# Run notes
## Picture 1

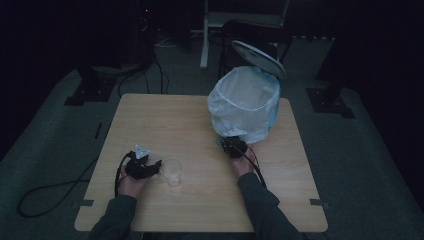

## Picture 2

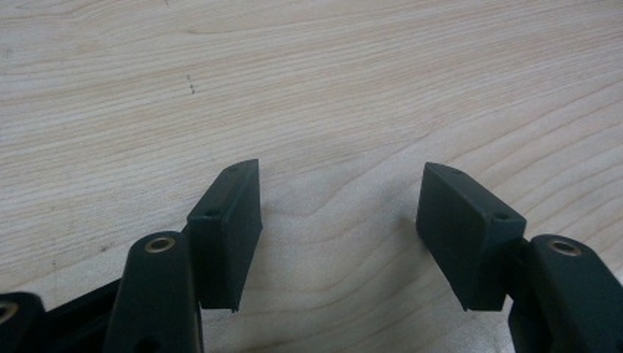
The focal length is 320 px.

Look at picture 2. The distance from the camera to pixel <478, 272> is 70 millimetres.
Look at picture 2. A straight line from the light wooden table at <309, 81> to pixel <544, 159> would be 99 millimetres long.
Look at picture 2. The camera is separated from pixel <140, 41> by 152 millimetres.
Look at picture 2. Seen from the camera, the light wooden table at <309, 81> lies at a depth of 141 millimetres.
